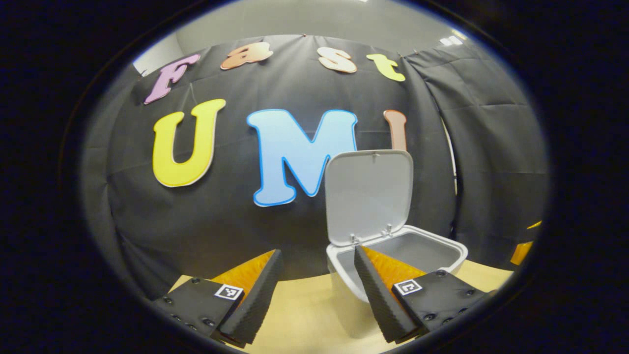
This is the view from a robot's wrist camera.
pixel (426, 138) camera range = 25.6in
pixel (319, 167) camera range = 19.8in
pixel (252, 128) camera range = 18.6in
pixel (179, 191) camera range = 15.6in
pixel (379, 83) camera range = 24.7in
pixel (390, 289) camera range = 2.5in
